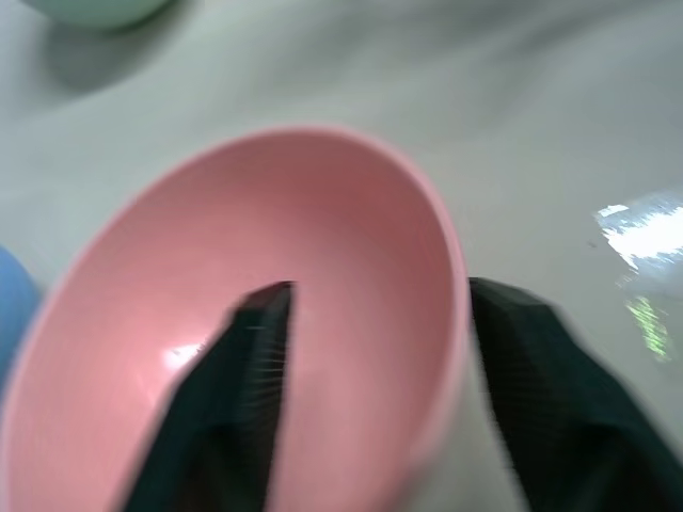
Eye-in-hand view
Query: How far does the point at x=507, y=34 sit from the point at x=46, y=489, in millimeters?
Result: About 241 mm.
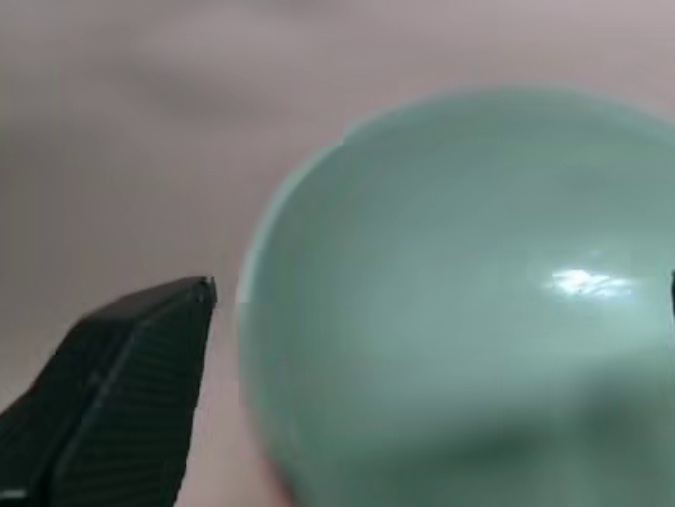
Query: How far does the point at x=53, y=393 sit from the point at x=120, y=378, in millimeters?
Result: About 6 mm.
